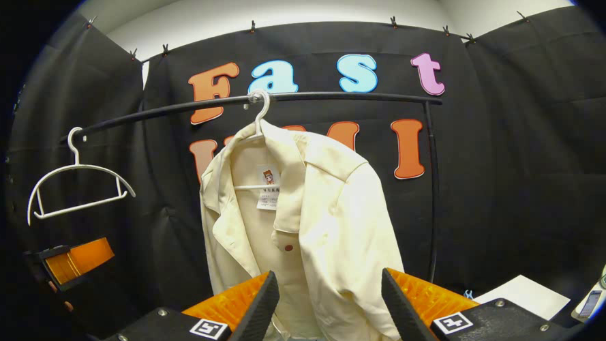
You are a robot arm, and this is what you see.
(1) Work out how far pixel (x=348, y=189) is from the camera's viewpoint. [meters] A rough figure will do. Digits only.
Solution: 0.30
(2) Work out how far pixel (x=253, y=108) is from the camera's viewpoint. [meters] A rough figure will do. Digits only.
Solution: 0.97
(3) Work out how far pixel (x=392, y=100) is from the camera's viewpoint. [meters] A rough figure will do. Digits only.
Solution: 0.45
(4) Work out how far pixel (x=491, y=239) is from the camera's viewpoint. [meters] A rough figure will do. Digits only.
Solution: 0.90
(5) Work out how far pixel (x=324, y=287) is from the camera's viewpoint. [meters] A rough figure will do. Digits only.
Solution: 0.26
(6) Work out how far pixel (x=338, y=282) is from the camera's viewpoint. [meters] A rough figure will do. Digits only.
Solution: 0.24
